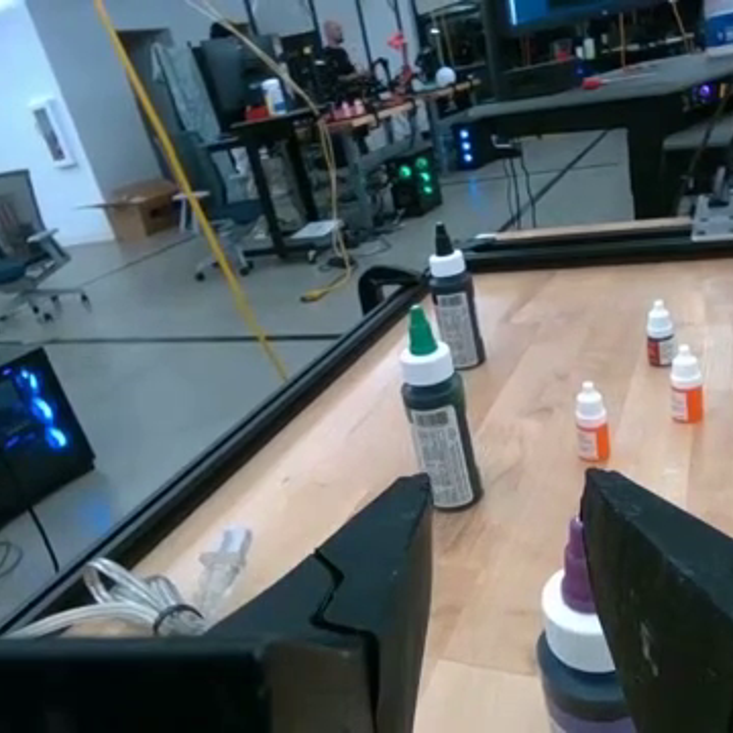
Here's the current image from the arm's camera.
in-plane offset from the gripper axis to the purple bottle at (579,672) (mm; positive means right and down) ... (35, 111)
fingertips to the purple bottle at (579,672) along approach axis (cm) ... 7.3
